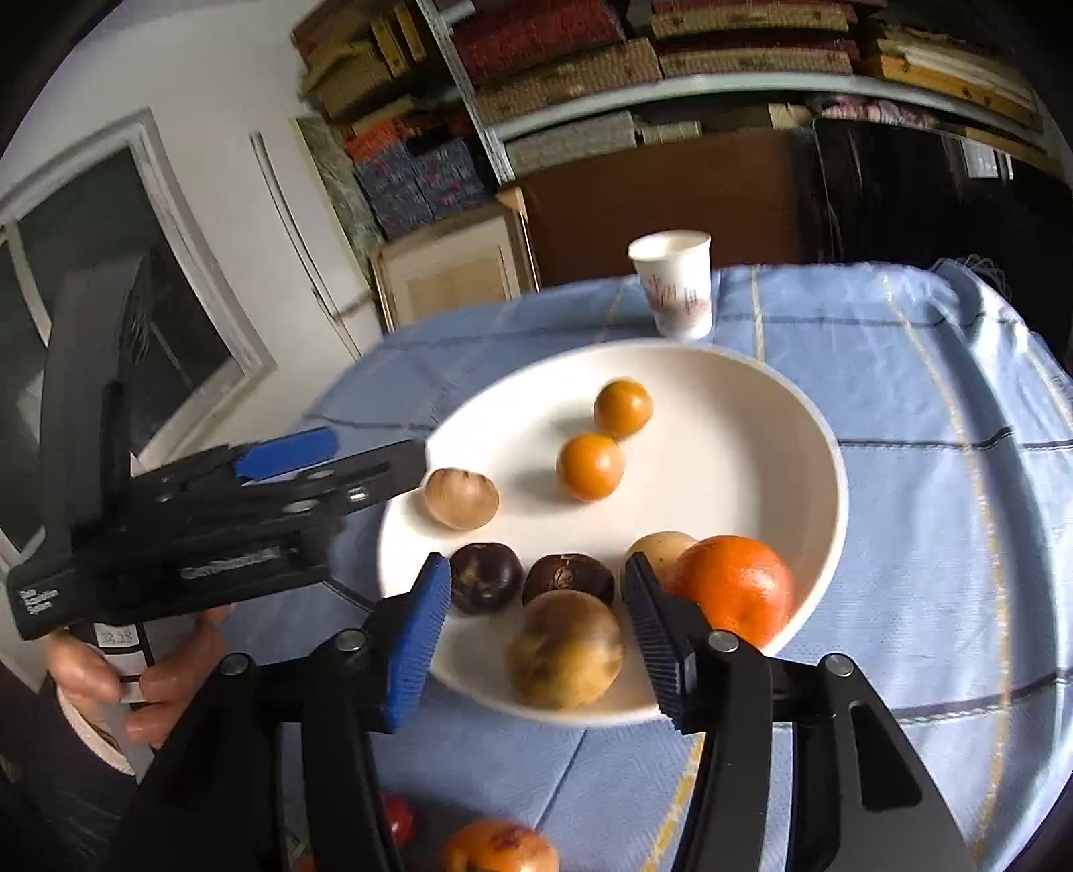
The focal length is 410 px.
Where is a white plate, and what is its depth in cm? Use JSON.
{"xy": [770, 415], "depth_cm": 21.6}
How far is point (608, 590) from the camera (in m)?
0.176
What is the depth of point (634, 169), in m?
0.909
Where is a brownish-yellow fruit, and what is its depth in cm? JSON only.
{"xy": [567, 647], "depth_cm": 12.8}
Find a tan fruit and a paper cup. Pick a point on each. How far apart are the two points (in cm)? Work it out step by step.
Tan fruit: at (461, 498), depth: about 22.8 cm
Paper cup: at (676, 280), depth: about 30.6 cm
Gap in the image plane: about 23.1 cm
Depth gap = 30.6 - 22.8 = 7.8 cm
Total distance = sqrt(gap in the image plane^2 + depth gap^2) = sqrt(23.1^2 + 7.8^2) = 24.4 cm
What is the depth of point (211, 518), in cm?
8.3
